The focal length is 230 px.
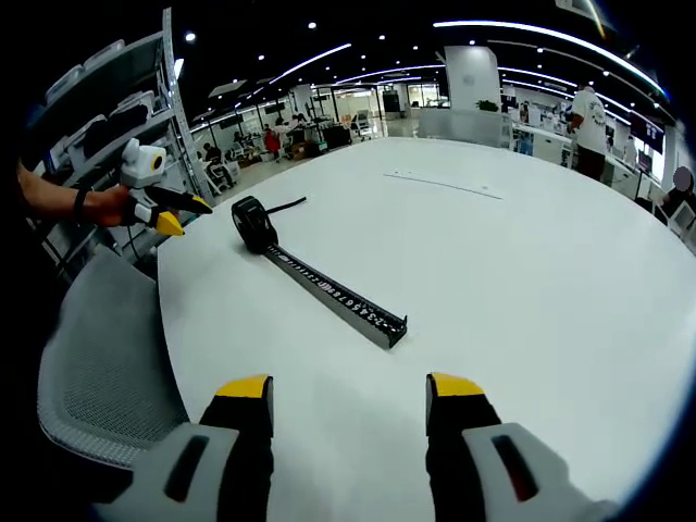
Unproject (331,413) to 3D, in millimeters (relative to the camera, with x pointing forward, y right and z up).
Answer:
(157, -17, -116)

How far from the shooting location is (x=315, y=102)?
16.217 feet

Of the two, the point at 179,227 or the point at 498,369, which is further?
the point at 179,227

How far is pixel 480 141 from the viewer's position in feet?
2.686

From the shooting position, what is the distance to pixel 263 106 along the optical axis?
4801 mm

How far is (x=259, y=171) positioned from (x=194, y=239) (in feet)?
15.375

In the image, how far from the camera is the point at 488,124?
2.514 feet

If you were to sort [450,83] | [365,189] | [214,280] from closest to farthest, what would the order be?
[214,280]
[365,189]
[450,83]

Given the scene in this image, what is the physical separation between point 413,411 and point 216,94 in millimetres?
6494

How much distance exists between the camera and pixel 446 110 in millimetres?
871

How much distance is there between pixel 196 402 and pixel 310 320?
16.0cm

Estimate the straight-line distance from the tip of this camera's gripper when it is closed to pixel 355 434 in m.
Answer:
0.066

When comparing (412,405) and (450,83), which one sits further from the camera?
(450,83)

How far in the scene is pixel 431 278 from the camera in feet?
0.829

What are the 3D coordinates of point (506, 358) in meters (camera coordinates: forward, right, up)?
(0.161, 0.137, -0.081)

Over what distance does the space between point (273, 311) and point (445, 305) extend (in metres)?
0.190

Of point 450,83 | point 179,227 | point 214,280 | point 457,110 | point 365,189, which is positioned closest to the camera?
point 179,227

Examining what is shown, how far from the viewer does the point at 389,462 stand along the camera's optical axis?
11.9cm

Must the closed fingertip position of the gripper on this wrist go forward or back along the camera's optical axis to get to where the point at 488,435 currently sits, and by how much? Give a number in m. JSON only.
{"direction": "back", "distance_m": 0.076}

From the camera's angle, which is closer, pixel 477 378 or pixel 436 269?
pixel 477 378

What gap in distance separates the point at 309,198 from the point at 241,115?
650.2 centimetres

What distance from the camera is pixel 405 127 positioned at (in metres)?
4.618

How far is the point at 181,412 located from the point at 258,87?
271.68 inches

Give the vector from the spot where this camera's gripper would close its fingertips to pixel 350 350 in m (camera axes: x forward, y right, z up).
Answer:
(0.075, -0.006, -0.014)

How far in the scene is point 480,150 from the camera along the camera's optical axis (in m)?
0.713

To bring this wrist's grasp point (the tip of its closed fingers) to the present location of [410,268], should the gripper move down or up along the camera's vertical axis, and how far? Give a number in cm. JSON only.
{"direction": "up", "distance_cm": 6.2}

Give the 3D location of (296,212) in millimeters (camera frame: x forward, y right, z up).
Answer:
(456, -116, 115)
